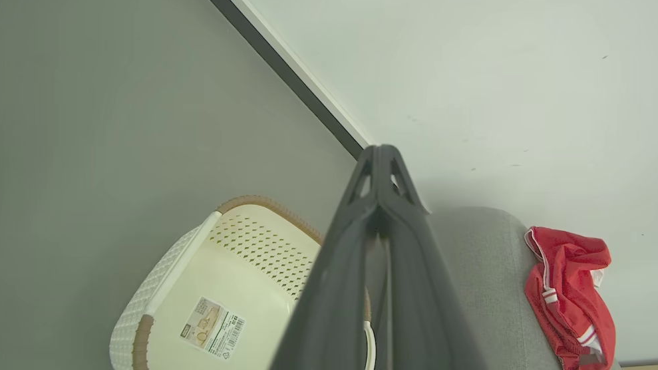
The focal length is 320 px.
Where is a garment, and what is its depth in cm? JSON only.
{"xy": [574, 255], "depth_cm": 57.8}
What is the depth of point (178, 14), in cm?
58.3
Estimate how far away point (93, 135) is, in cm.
41.1
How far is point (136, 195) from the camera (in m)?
0.43
